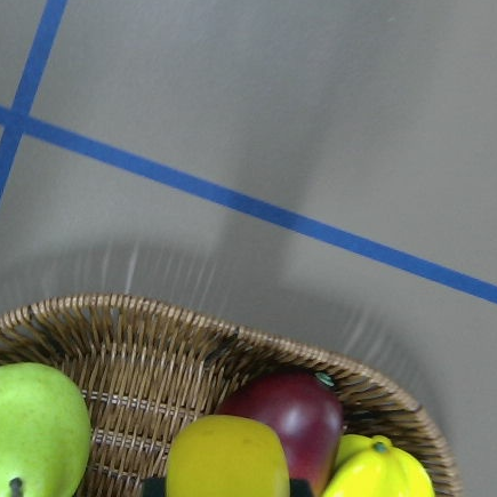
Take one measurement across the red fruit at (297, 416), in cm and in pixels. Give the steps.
Physical size ~ 5.2 cm
Edges: (255, 379), (336, 450)
Apparent size = sqrt((336 - 255)**2 + (450 - 379)**2) = 108 px
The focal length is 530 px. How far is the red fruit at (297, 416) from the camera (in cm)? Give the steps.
Distance from the camera = focal length * physical size / apparent size = 530 * 5.2 / 108 = 25.5 cm
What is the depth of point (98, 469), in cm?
30.1
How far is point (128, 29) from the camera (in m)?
0.285
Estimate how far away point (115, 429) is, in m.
0.301
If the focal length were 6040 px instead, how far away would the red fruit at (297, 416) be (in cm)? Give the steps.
Distance from the camera = focal length * physical size / apparent size = 6040 * 5.2 / 108 = 290.8 cm
